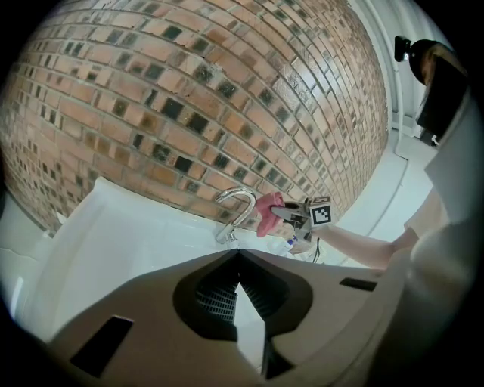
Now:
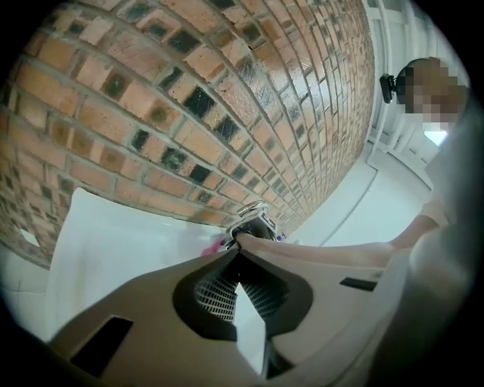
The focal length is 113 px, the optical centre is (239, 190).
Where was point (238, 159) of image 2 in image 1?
[215, 149]
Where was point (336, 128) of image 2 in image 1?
[338, 109]
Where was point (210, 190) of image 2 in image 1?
[196, 179]
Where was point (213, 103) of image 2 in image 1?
[182, 107]
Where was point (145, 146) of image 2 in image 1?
[141, 144]
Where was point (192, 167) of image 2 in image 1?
[175, 158]
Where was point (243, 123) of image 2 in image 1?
[211, 116]
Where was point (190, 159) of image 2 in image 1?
[173, 152]
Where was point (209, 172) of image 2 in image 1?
[191, 163]
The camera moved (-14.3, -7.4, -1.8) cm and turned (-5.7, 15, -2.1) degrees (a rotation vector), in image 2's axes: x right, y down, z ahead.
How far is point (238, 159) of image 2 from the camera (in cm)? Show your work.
Same point in image 1: (215, 149)
Lens distortion: small
Corrected for the turn = (215, 149) rotated by (5.7, -15, 2.1) degrees = (181, 129)
Parallax in x = 181 - 238 = -57 px
Pixels from centre = 181 - 239 = -58 px
Depth = (focal length * move right - pixels from centre * move ahead) / parallax = (113 * (-14.3) - (-58) * (-1.8)) / (-57) = (-1615.9 - 104.4) / (-57) = -1720.3 / (-57) = 30.2 cm
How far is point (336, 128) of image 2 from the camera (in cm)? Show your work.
Same point in image 1: (338, 109)
Lens distortion: too large to triangulate
Depth: about 44.8 cm
